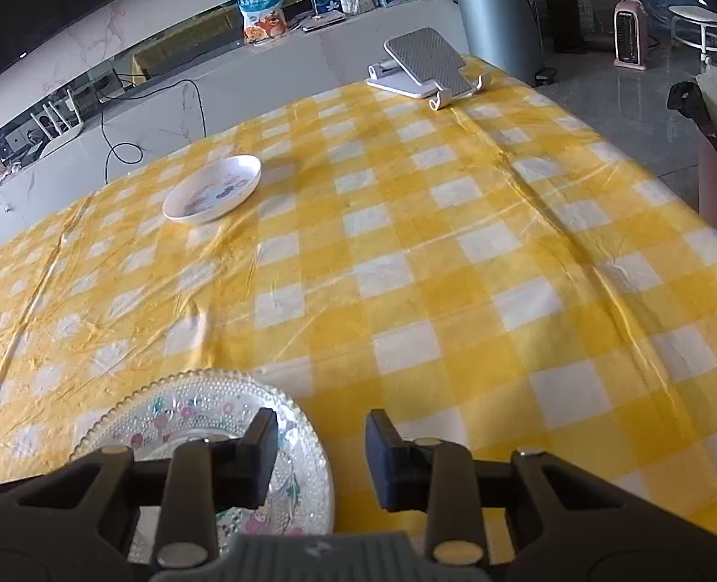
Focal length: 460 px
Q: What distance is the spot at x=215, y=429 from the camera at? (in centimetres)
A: 19.6 cm.
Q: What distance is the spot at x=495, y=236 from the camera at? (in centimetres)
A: 27.4 cm.
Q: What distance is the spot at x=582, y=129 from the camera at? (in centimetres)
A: 33.9 cm.
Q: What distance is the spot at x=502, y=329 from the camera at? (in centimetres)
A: 22.2 cm.
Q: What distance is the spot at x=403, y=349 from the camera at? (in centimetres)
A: 23.3 cm.
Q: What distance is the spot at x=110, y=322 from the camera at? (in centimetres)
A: 32.2 cm.
